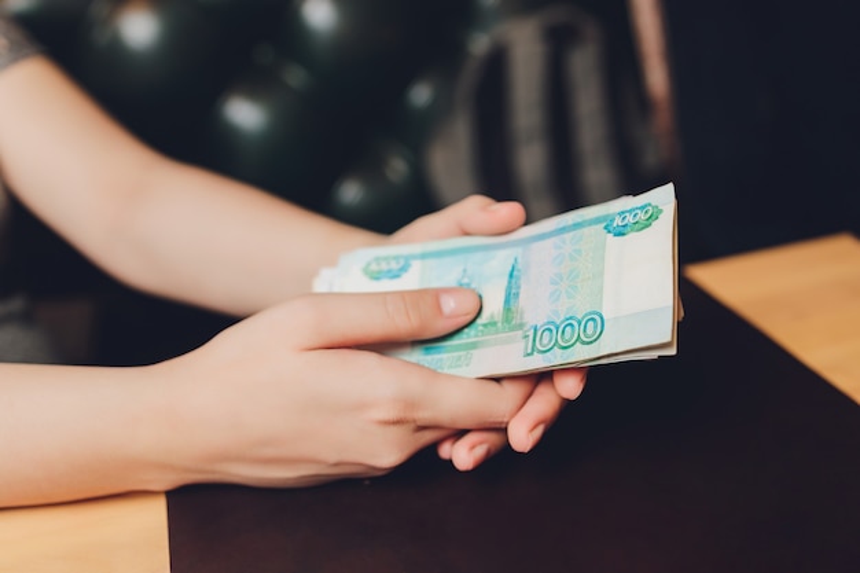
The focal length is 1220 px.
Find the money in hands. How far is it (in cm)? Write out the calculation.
Position in the image: (541, 287)
Edge pixels: (316, 290), (676, 276)
Size in pixels = sqrt((676 - 316)^2 + (290 - 276)^2) = 360 px
Physical size: about 14.5 cm
Distance from the camera = focal length * physical size / size in pixels = 1220 * 14.5 / 360 = 49.1 cm
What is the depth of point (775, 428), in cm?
48.5
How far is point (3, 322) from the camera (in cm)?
61.7
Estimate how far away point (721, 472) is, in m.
0.462
